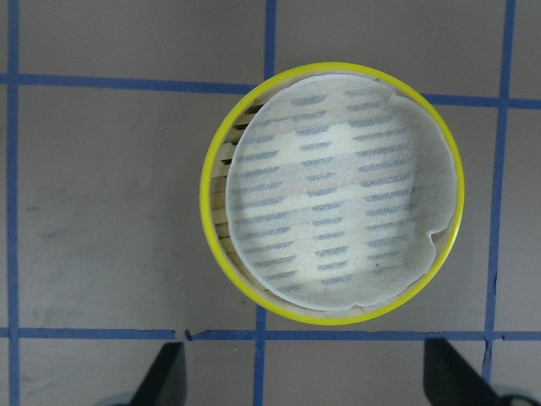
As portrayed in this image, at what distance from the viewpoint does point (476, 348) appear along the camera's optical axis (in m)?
0.405

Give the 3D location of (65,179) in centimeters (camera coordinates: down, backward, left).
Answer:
(-1.9, -36.7, 19.8)

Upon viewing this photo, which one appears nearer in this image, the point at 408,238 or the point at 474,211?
the point at 408,238

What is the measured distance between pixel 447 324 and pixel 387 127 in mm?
213

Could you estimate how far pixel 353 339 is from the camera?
39.7 centimetres

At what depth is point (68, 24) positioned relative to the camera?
1.173ft

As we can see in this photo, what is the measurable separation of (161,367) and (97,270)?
285 mm

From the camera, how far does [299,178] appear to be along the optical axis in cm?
36.0

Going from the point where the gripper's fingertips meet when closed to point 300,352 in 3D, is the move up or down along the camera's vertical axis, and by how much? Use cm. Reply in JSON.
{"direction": "down", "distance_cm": 9.3}

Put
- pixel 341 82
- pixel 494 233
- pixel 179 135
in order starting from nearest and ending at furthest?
pixel 341 82 < pixel 179 135 < pixel 494 233

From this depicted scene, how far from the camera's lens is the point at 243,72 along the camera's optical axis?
0.372 m

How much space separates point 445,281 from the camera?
15.67 inches

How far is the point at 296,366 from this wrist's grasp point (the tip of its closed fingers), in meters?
0.258

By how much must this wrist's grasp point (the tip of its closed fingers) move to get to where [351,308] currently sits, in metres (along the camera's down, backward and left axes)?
(0.038, -0.195, -0.058)

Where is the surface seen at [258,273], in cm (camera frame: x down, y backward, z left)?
(6.6, -35.4, 1.6)

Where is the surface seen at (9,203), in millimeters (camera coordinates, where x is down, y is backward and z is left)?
(3, -365, 250)

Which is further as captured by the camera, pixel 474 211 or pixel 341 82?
pixel 474 211

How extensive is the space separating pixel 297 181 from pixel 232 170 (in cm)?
6.1

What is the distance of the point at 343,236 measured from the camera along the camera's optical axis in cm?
36.7

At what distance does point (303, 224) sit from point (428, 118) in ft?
0.466

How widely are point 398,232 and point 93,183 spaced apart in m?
0.291

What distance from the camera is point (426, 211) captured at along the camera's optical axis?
0.360 meters

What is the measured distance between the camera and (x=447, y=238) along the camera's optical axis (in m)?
0.334

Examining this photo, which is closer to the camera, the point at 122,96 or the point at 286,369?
the point at 122,96

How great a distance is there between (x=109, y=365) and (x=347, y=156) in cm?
30.7

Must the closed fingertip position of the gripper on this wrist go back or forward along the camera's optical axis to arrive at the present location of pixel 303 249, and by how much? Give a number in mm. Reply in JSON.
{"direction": "forward", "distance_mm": 204}

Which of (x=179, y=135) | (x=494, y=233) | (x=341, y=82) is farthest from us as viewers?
(x=494, y=233)
